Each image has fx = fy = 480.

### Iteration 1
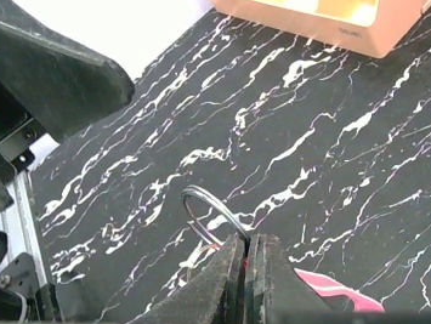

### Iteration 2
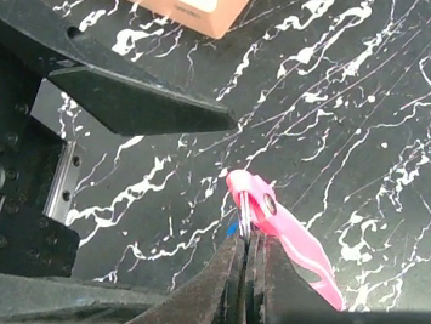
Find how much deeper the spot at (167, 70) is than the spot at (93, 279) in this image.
Approx. 7.3 centimetres

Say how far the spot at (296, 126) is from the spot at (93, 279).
Approx. 22.5 centimetres

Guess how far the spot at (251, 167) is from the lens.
Approx. 43.1 centimetres

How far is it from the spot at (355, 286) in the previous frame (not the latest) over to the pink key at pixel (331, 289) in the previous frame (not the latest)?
Approx. 1.8 centimetres

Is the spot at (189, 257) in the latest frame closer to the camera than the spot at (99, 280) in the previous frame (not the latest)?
Yes

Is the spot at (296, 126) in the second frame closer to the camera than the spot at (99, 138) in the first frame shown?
Yes

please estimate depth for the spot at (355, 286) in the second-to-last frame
Approx. 33.4 centimetres

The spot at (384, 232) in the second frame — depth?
Approx. 38.3 centimetres

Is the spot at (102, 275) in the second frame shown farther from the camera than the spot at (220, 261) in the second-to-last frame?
Yes

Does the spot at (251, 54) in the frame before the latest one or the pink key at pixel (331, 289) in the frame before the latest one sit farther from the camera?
The spot at (251, 54) in the frame before the latest one

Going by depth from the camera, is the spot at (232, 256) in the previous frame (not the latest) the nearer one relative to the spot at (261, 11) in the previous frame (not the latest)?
Yes

